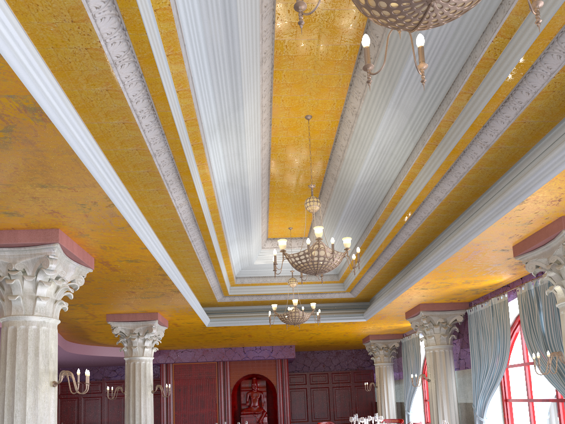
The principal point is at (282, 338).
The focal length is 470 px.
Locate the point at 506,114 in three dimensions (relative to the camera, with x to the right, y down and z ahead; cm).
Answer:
(204, -204, 429)

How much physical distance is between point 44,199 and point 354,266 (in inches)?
138

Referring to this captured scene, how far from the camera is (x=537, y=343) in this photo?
744cm

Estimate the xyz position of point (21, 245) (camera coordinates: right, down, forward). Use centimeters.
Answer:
(-276, -99, 501)

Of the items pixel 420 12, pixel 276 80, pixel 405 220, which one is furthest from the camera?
pixel 405 220

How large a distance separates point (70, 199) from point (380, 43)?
3.30 metres

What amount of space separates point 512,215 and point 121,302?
651 centimetres

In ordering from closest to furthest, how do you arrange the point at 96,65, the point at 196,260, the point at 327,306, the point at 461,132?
the point at 96,65 → the point at 461,132 → the point at 196,260 → the point at 327,306

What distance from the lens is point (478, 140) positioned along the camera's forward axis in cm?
476

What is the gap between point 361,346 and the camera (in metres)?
17.9

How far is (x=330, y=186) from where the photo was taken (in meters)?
7.73

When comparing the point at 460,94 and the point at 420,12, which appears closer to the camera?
the point at 420,12

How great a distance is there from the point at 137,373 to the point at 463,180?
7119 millimetres

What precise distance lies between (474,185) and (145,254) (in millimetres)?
4100

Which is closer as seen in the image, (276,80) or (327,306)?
(276,80)

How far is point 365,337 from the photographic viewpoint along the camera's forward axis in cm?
1514

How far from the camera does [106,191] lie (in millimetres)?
4186

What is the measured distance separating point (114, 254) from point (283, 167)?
3.04 metres

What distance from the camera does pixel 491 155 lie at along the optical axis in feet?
16.2

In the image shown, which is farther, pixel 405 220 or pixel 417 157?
pixel 405 220

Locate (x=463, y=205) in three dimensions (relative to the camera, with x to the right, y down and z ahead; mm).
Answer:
(2392, -1760, 6235)

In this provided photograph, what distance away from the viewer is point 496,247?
625 cm

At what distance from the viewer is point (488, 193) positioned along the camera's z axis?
5.84 meters
